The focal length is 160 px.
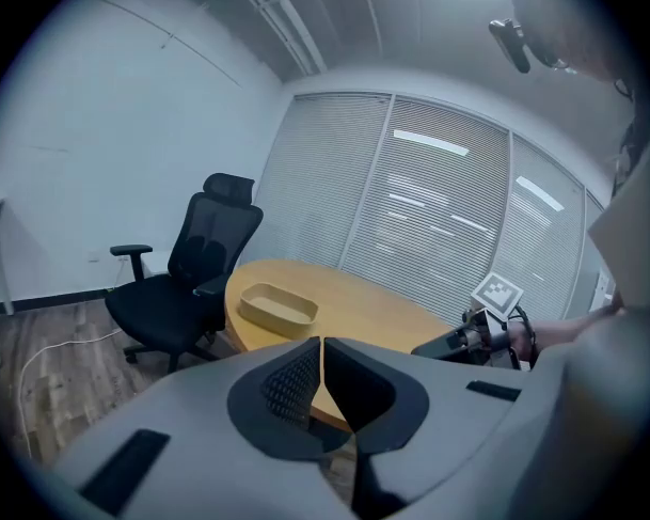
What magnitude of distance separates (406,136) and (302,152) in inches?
40.49

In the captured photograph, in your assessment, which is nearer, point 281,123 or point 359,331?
point 359,331

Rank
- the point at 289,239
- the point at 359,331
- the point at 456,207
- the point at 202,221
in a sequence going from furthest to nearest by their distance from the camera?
the point at 289,239, the point at 456,207, the point at 202,221, the point at 359,331

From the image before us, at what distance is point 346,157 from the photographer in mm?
1346

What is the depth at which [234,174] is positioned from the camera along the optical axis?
4.878 feet

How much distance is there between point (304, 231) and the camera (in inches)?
60.07

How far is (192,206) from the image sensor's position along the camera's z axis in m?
0.900

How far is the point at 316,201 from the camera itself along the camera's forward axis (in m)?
1.472

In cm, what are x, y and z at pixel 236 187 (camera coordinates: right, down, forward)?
(-59.1, -48.9, 94.6)

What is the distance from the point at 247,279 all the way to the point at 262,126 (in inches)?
77.53

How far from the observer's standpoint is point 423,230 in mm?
1144

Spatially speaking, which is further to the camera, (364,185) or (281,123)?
(281,123)

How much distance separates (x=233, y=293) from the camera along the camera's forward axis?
1.289 feet

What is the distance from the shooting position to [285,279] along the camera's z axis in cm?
64.1

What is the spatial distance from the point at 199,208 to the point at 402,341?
134.4cm

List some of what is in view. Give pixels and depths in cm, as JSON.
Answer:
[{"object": "black office chair", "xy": [192, 279], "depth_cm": 85.5}, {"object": "container", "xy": [279, 306], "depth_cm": 41.8}]

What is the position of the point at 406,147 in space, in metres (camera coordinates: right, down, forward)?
(0.700, -0.972, 1.147)

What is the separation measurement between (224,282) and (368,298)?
0.664 metres
